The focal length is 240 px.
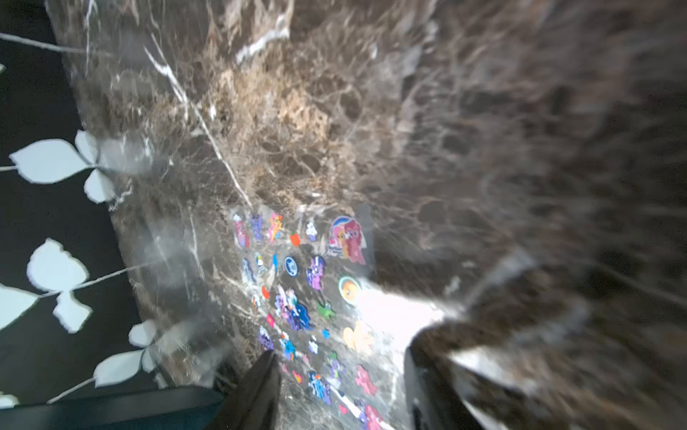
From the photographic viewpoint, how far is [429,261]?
0.268 feet

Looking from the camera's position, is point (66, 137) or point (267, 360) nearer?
point (267, 360)

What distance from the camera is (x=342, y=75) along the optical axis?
0.282 ft

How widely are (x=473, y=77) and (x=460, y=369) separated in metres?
0.086

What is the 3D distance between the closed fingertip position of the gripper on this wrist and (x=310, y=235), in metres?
0.052

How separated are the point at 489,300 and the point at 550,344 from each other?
1.7 cm

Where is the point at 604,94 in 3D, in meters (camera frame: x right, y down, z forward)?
(0.054, -0.024, 0.049)

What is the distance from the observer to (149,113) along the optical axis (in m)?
0.220

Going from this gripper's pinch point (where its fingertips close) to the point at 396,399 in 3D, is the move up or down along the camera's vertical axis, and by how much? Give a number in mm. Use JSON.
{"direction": "down", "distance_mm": 24}

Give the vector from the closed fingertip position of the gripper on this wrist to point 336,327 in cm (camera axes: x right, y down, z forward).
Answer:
(-0.2, 0.0, 2.7)

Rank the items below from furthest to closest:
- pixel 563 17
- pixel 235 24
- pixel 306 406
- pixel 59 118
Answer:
pixel 59 118 > pixel 306 406 > pixel 235 24 > pixel 563 17

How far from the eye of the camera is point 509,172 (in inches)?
2.45

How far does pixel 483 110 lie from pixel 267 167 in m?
0.099

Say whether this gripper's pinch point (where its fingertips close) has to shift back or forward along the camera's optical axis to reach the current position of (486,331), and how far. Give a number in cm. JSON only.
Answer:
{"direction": "back", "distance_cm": 2.0}

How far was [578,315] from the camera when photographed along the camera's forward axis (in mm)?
60

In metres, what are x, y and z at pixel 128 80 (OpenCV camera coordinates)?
(-0.207, -0.128, 0.235)

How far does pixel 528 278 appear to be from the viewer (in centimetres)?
6.5

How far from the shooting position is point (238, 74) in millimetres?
123

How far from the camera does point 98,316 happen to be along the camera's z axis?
55.6 cm

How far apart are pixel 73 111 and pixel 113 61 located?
377 millimetres

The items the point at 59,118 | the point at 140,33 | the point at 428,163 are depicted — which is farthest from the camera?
the point at 59,118

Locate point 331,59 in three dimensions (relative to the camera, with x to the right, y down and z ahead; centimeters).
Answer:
(-0.3, -5.4, 8.7)

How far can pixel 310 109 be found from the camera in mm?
99

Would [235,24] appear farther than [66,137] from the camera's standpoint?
No

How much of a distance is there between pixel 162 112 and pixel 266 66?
146mm

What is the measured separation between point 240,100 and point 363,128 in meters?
0.080

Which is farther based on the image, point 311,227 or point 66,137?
point 66,137
